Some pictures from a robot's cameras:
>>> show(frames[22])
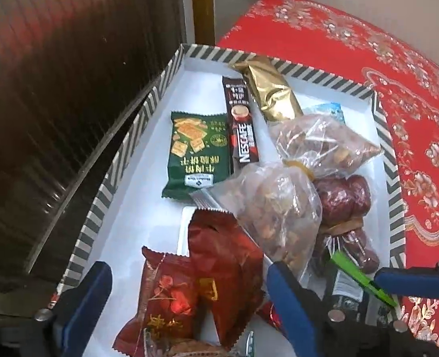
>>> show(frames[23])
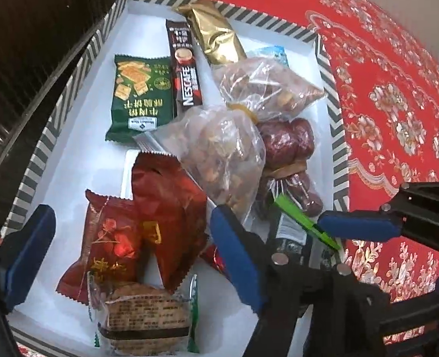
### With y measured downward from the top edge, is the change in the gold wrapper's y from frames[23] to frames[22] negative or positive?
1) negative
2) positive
2

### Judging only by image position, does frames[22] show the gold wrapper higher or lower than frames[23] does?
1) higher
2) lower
2

